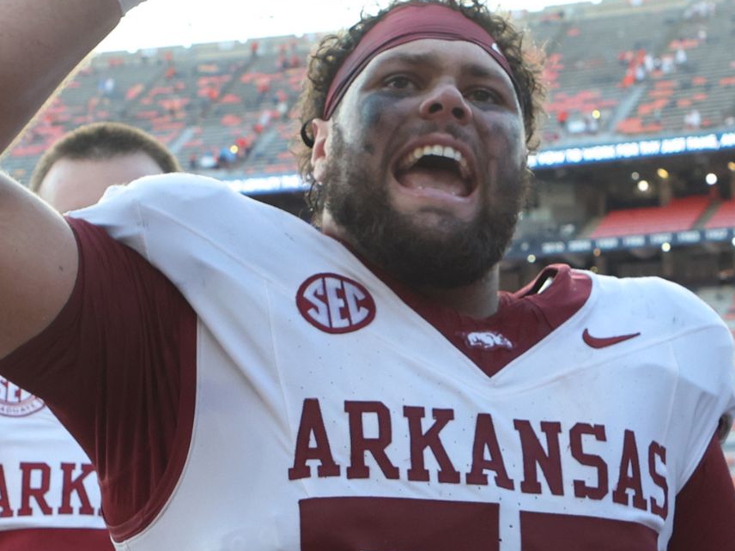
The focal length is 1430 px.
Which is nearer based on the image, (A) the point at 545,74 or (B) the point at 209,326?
(B) the point at 209,326

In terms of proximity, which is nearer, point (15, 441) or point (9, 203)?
point (9, 203)

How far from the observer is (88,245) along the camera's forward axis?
76.4 inches

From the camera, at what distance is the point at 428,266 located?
2.20 metres

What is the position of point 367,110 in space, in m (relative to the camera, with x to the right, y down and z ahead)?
(0.00, -0.26, 2.29)

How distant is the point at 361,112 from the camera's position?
2.30 m

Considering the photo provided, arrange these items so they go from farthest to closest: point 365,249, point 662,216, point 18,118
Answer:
point 662,216
point 365,249
point 18,118

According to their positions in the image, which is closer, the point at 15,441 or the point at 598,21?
the point at 15,441

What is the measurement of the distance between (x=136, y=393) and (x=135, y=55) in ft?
144

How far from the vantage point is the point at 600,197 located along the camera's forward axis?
3462cm

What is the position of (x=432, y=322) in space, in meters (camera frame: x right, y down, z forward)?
(0.10, 0.07, 2.18)

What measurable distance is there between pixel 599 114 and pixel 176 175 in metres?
33.2

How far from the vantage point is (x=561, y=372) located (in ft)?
7.15

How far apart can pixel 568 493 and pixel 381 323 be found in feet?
1.21

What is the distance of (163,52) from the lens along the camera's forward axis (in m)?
44.7

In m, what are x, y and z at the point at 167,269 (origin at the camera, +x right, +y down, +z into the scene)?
(-0.28, -0.01, 2.01)

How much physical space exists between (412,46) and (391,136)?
0.17m

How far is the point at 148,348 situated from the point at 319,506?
323 millimetres

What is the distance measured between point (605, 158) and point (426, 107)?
97.5 ft

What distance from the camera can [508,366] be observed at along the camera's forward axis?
2.16 metres

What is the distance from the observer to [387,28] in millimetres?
2381

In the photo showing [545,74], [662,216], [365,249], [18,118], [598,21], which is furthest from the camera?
[598,21]

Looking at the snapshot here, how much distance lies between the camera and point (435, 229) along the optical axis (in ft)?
7.15
